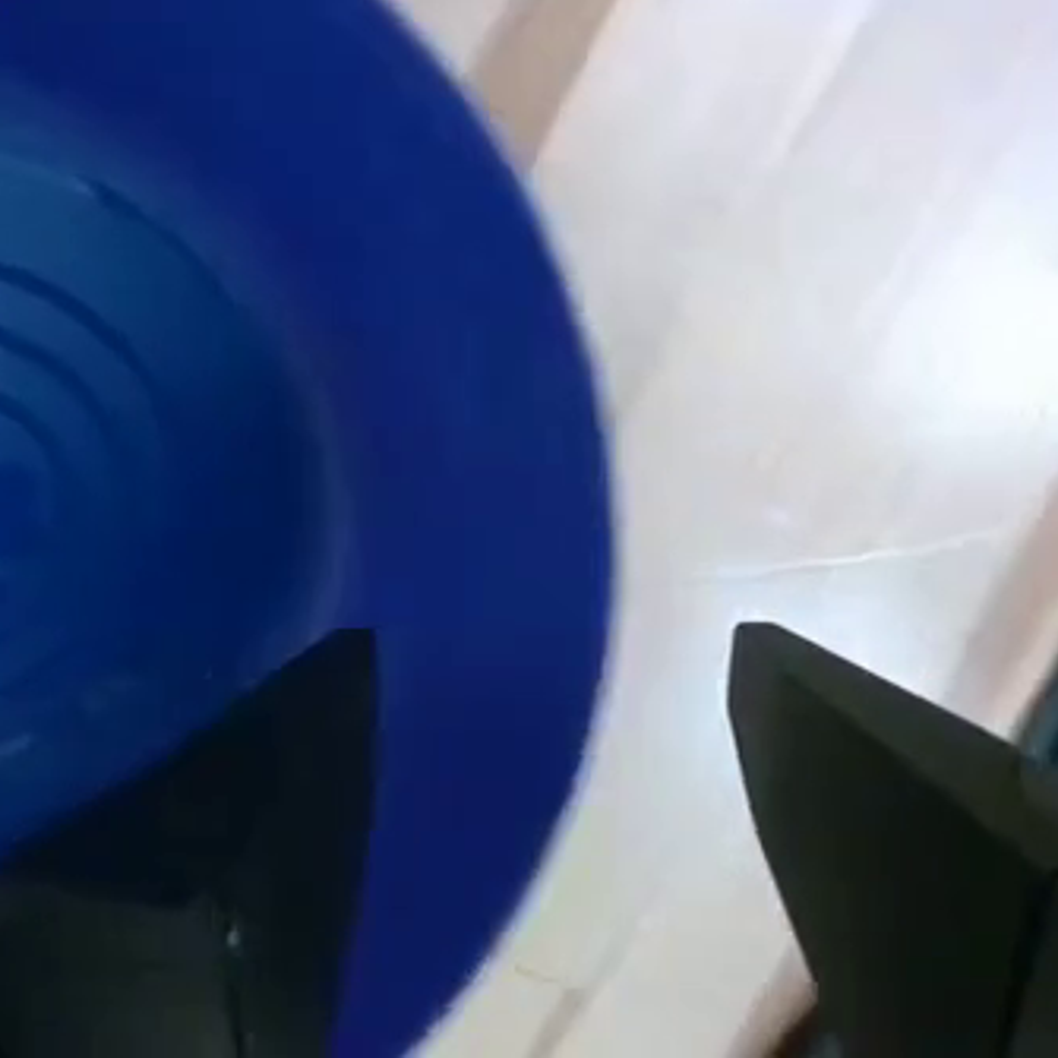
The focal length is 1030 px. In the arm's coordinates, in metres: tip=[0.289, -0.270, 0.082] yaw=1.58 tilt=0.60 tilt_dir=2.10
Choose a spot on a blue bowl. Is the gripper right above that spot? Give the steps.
Blue bowl: pixel (39, 390)
Where the gripper would land: (455, 639)
Error right in the picture: about -0.047 m
Error up in the picture: about 0.031 m
Picture right, in the arm's axes = (cos(yaw), sin(yaw)) = (cos(1.58), sin(1.58)) = (-0.009, 1.000)
Picture up, in the arm's axes = (-sin(yaw), cos(yaw)) = (-1.000, -0.009)
Move = error right * picture right + error up * picture up = -0.047 * (-0.009, 1.000) + 0.031 * (-1.000, -0.009) = (-0.031, -0.047) m
Target = tip + move = (0.289, -0.270) + (-0.031, -0.047) = (0.258, -0.317) m
Length of the move = sqrt((-0.031)^2 + (-0.047)^2) = 0.056 m
Lined up (within 0.02 m)? 0.056 >= 0.02, so no
